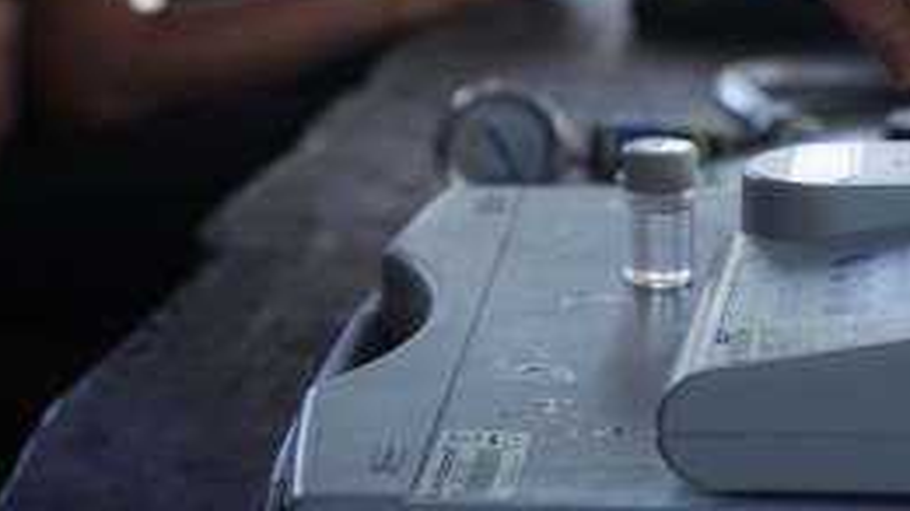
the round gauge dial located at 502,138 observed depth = 1.2 metres
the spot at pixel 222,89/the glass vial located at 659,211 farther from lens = the spot at pixel 222,89
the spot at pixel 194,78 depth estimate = 1.6 metres
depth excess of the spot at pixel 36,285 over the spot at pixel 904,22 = 0.4 metres
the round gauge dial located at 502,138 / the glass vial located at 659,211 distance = 0.3 metres
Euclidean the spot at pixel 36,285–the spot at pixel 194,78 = 0.2 metres
